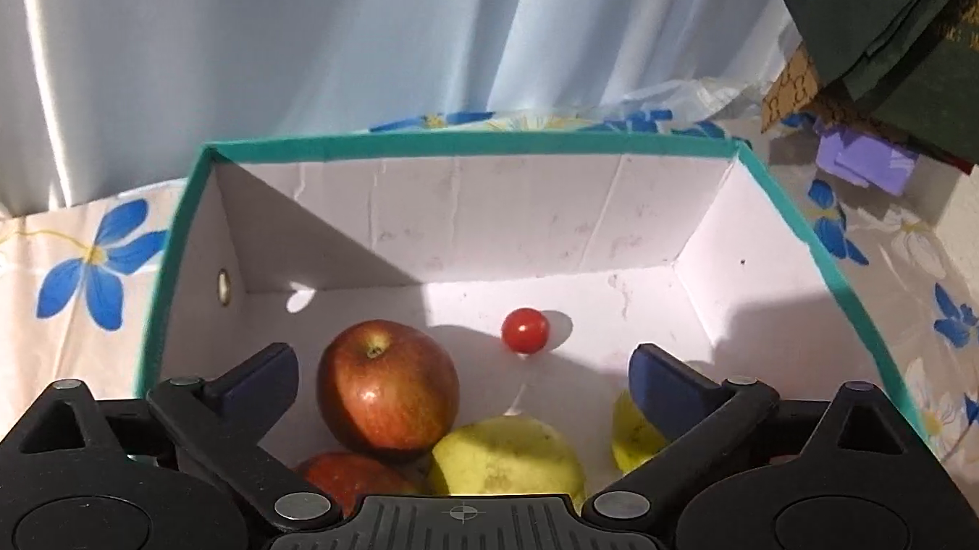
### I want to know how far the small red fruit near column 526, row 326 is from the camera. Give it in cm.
Roughly 27.7 centimetres.

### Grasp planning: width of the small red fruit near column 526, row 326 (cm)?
Roughly 2.5 centimetres.

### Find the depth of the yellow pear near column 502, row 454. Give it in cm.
Roughly 19.0 centimetres.

